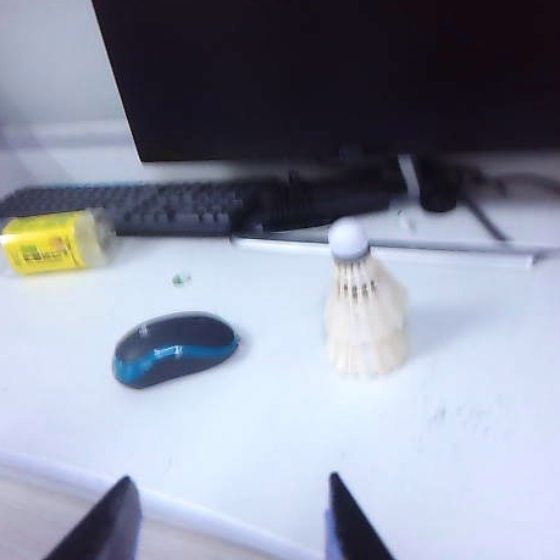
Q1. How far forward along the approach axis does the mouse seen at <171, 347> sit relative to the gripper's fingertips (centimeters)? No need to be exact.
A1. roughly 26 centimeters

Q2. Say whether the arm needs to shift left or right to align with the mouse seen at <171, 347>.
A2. left

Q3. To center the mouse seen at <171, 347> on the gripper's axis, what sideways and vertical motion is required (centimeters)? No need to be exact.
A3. 8 centimeters to the left / 19 centimeters down

